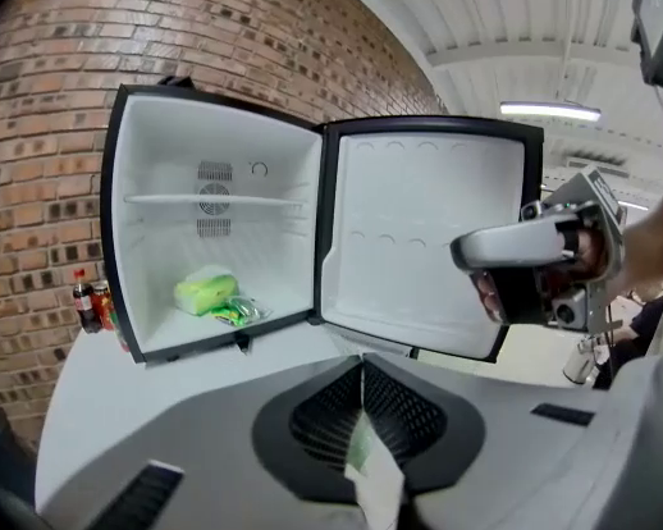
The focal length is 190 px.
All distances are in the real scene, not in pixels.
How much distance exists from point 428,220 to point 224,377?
439 mm

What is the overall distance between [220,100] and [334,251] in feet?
1.168

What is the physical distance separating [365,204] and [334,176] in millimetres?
92

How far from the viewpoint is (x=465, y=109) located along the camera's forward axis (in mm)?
1793

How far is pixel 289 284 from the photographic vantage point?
54.9 cm

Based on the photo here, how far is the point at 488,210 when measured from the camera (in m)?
0.247

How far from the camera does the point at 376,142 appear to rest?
1.066 ft

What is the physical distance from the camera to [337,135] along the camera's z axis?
1.184 feet

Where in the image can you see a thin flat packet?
(362, 441)

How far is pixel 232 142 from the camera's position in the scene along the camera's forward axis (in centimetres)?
38.2

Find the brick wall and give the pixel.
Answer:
(26, 168)

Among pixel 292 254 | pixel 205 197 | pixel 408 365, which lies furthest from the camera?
pixel 292 254

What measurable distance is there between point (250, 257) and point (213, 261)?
0.101 metres

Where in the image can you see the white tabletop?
(127, 397)

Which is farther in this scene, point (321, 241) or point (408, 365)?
point (321, 241)

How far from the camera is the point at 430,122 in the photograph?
0.849ft

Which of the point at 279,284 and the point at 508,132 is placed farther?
the point at 279,284

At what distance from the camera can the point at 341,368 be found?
9.3 cm

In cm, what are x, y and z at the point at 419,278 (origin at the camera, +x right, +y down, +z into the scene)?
(16.2, 2.6, 33.7)

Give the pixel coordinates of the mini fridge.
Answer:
(165, 245)

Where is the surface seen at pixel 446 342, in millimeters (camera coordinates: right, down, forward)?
(208, 147, 308)
